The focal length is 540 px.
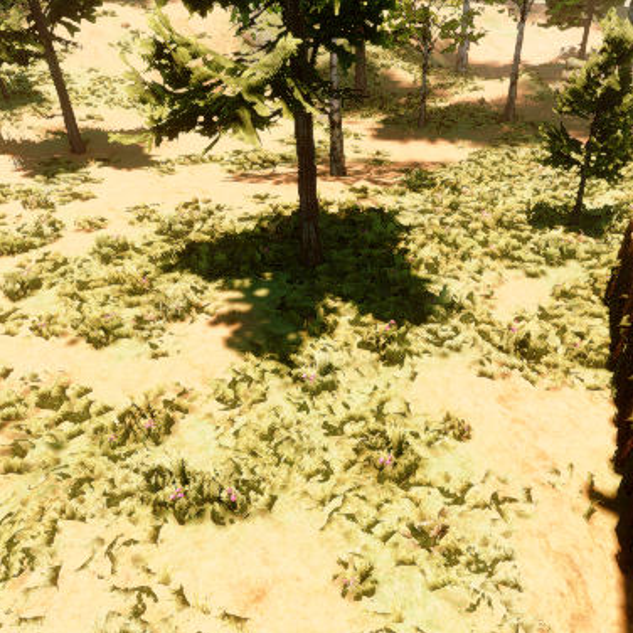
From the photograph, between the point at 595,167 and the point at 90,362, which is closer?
the point at 90,362

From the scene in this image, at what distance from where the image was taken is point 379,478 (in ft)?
18.6

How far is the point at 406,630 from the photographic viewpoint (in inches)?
170

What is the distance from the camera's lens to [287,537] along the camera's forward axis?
16.6 feet

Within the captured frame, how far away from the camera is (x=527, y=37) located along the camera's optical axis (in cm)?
4130

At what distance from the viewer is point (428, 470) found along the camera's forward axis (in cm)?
594

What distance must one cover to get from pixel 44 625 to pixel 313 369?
402 cm

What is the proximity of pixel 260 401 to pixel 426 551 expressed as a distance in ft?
9.17

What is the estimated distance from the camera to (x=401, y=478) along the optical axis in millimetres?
5692

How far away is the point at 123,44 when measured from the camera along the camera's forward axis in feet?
78.7

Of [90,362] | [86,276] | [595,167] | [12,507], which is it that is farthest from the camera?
[595,167]

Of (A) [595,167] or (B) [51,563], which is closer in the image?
(B) [51,563]

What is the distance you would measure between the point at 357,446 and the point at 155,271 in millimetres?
5084

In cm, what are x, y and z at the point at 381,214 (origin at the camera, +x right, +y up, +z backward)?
(130, 191, -1104)

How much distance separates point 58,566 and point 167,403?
2.29m

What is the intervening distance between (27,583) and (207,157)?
1500cm

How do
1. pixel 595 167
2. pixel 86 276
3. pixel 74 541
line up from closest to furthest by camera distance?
pixel 74 541, pixel 86 276, pixel 595 167

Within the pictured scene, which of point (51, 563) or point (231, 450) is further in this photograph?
point (231, 450)

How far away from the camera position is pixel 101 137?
18524 mm

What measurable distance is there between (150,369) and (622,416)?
6133mm

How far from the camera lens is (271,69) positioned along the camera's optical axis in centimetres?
660

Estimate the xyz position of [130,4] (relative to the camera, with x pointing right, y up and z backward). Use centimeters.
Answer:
(-792, 1307, -2606)

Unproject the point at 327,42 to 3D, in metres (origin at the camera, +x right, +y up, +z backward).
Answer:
(0.18, 3.74, -8.32)
